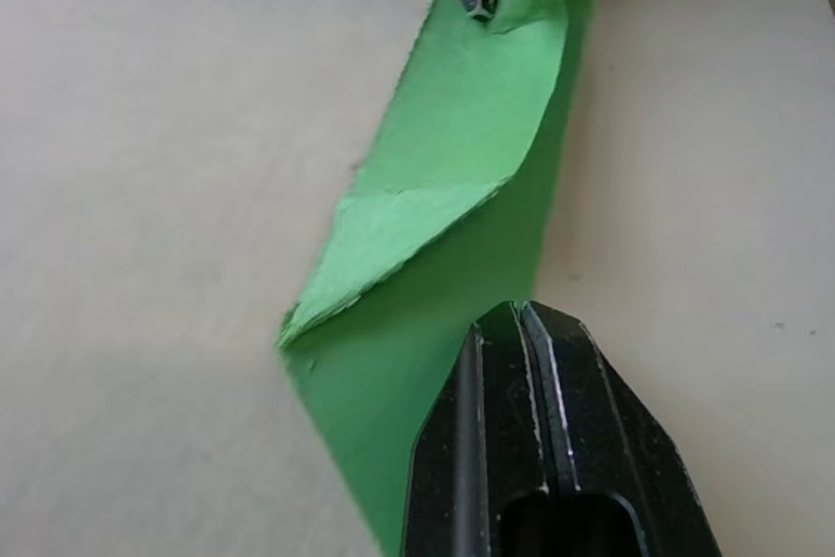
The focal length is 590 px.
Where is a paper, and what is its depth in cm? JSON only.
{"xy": [436, 239], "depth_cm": 10.2}
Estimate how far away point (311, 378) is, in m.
0.092
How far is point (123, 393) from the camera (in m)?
0.096
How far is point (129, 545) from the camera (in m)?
0.086
